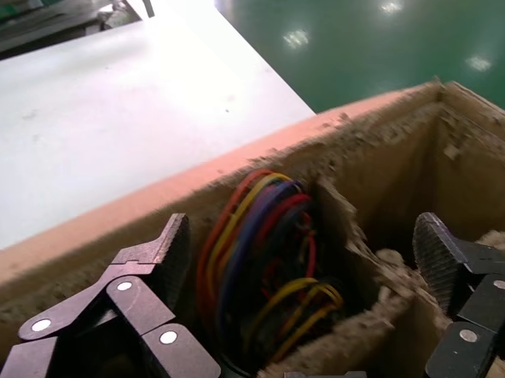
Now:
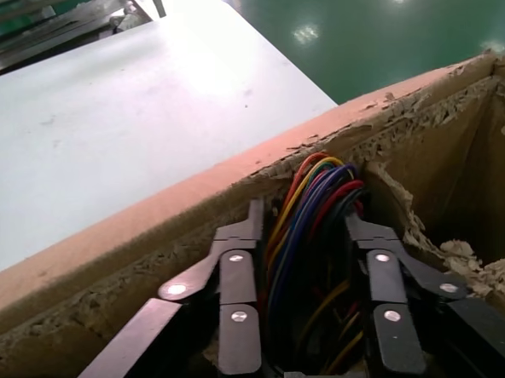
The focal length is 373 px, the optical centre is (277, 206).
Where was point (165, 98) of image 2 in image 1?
[147, 98]
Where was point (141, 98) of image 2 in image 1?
[124, 97]
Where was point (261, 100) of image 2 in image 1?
[242, 105]
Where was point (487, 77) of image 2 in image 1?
[433, 104]
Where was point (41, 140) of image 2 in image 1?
[21, 133]
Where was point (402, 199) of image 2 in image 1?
[345, 211]
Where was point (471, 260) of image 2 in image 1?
[400, 267]
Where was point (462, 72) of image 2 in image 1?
[411, 99]
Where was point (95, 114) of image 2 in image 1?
[77, 111]
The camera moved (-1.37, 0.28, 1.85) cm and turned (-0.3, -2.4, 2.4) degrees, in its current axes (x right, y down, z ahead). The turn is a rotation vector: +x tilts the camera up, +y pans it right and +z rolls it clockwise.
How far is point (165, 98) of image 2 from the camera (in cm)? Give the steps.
Same point in image 1: (147, 98)
Lens distortion: small
Without the rotation = (147, 98) rotated by (0.3, 2.4, -2.4) degrees = (160, 103)
Parallax in x = 160 - 165 = -5 px, too small to triangulate
Depth ≈ 65.3 cm
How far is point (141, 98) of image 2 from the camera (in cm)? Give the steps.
Same point in image 1: (124, 97)
Lens distortion: small
Without the rotation = (124, 97) rotated by (0.3, 2.4, -2.4) degrees = (137, 103)
Parallax in y = 103 - 98 = 5 px, too small to triangulate
Depth ≈ 66.1 cm
